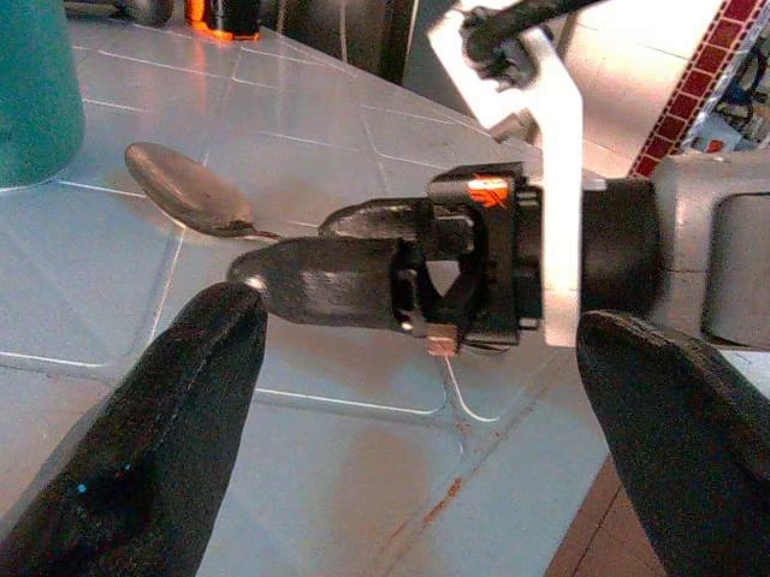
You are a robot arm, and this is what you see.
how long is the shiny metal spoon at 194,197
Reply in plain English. I'd put the shiny metal spoon at 194,197 at 6.9 cm.
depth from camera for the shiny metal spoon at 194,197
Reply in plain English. I'd estimate 21.6 cm.
